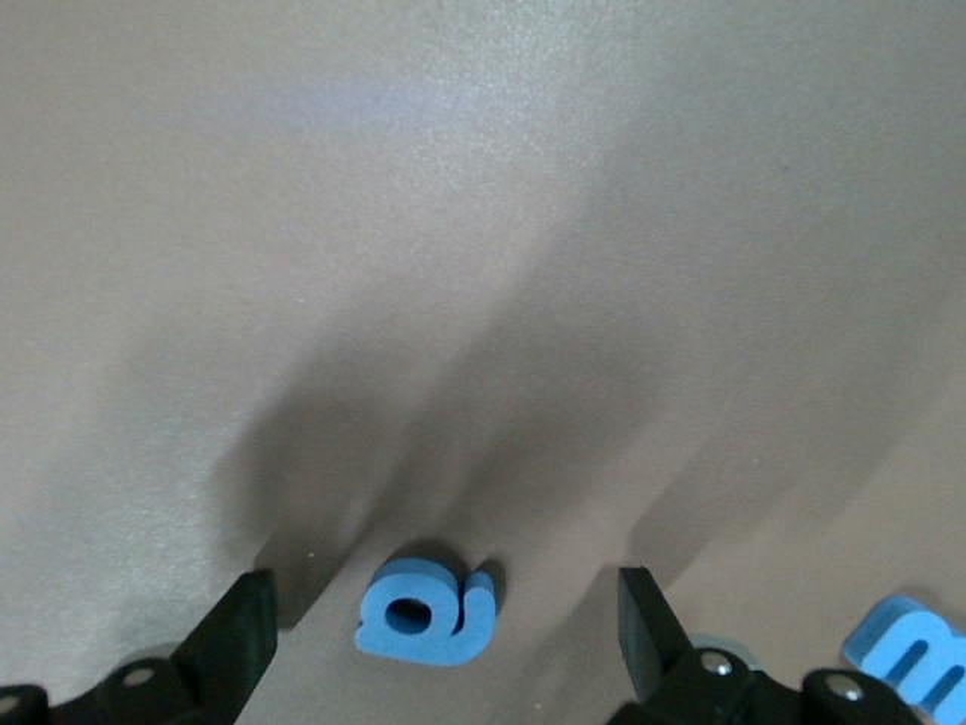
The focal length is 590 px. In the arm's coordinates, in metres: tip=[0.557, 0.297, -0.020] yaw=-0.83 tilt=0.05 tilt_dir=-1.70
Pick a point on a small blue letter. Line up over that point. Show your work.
Small blue letter: at (414, 623)
Going straight down, the gripper lands at: (448, 577)
Error right in the image ≈ -0.008 m
Error up in the image ≈ -0.002 m
Image right, in the arm's axes = (cos(yaw), sin(yaw)) = (cos(-0.83), sin(-0.83)) = (0.675, -0.738)
Image up, in the arm's axes = (-sin(yaw), cos(yaw)) = (0.738, 0.675)
Move = error right × image right + error up × image up = -0.008 × (0.675, -0.738) + (-0.002) × (0.738, 0.675) = (-0.007, 0.005) m
New position = tip + move = (0.557, 0.297) + (-0.007, 0.005) = (0.550, 0.302) m
Distance to move = √((-0.007)² + 0.005²) = 0.009 m
Lined up before the move (within 0.02 m)? 0.009 < 0.02, so yes
